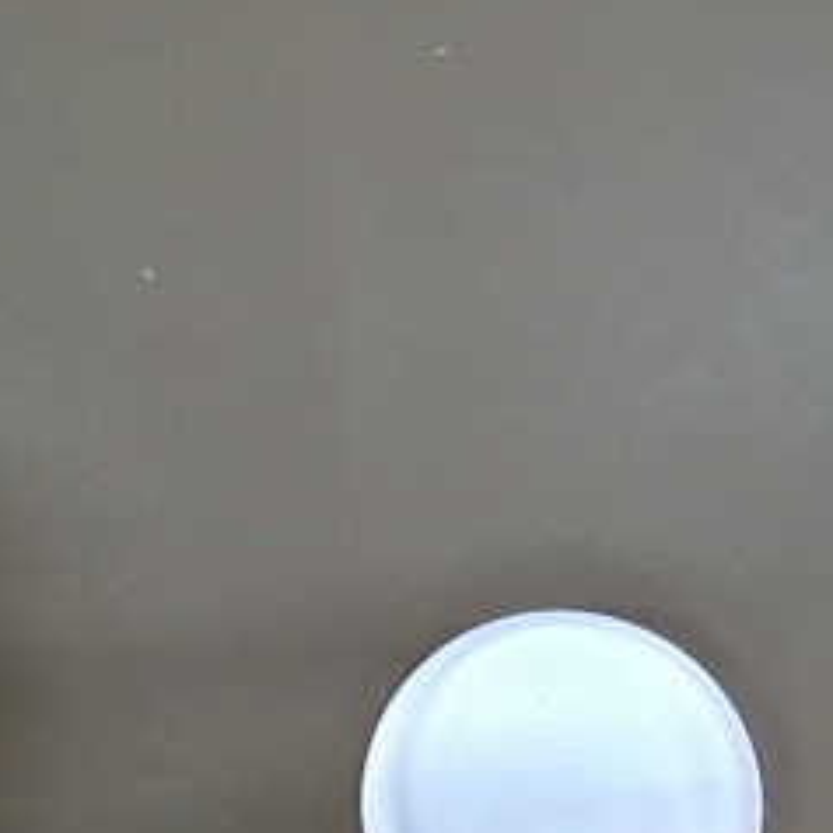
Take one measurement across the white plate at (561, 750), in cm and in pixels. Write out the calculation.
Actual span ≈ 18.6 cm
Edge pixels: (362, 806), (761, 806)
Apparent span = 761 - 362 = 399 px
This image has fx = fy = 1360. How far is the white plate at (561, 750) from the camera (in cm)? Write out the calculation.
Depth = focal length * actual span / apparent span = 1360 * 18.6 / 399 = 63.4 cm
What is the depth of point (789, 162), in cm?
60.6
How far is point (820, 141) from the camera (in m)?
0.605
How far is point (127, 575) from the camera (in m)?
0.638
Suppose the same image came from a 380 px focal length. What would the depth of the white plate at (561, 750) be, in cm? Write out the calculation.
Depth = focal length * actual span / apparent span = 380 * 18.6 / 399 = 17.7 cm
